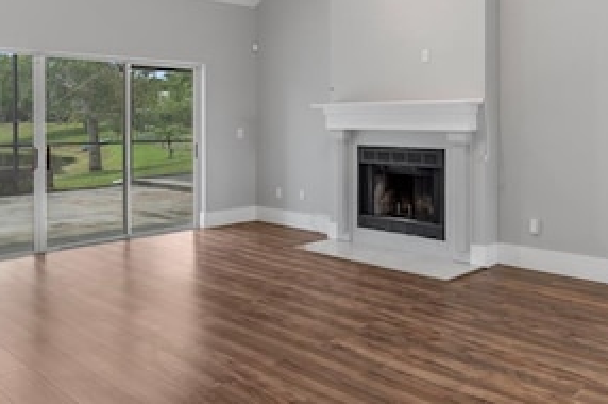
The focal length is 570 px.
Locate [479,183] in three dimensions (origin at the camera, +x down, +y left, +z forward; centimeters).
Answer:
(-19, -162, 520)

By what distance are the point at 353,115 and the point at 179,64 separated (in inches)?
100

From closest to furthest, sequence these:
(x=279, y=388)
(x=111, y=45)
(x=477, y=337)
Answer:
(x=279, y=388)
(x=477, y=337)
(x=111, y=45)

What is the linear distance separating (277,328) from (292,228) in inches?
139

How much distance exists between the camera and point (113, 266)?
5578 millimetres

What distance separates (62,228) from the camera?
6.82 m

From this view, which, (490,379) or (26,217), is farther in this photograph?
(26,217)

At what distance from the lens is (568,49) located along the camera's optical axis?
15.3 feet

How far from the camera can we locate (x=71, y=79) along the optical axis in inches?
247

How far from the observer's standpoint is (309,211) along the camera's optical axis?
7306 millimetres

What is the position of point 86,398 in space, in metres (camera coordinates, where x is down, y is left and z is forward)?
(0.94, 1.06, 3.04)

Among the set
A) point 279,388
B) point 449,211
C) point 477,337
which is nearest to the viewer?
point 279,388

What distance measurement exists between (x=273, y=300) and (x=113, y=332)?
116cm

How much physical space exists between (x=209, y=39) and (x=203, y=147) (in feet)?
4.58

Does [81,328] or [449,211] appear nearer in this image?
[81,328]

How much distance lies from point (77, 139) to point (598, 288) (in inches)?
212

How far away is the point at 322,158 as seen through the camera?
7.02 meters

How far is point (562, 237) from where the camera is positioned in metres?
4.95

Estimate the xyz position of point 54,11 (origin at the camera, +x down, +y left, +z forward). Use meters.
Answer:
(-2.03, 2.61, 5.94)

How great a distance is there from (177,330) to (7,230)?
3.40 m

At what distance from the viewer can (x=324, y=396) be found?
299 cm

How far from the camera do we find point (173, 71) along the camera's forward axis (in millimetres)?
7169
